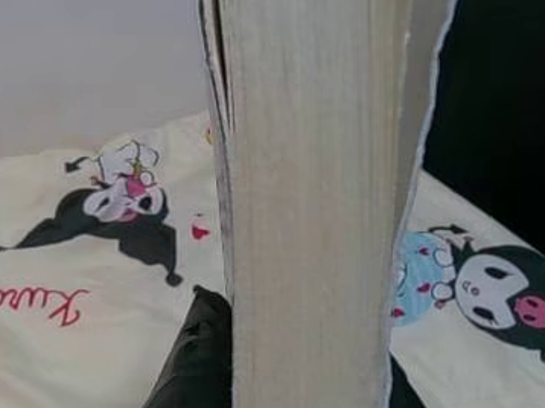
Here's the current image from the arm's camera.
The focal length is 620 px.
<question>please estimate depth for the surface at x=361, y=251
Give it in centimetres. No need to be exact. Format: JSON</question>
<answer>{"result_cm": 6}</answer>
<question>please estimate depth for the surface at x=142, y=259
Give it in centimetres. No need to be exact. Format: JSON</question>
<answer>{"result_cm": 68}</answer>
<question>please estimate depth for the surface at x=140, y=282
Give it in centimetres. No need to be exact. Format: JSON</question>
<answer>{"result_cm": 65}</answer>
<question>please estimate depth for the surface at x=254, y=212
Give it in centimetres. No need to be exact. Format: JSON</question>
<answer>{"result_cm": 6}</answer>
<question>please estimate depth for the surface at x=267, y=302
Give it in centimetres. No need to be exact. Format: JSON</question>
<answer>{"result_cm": 6}</answer>
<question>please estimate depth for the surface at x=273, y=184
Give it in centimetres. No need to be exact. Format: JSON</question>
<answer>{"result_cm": 6}</answer>
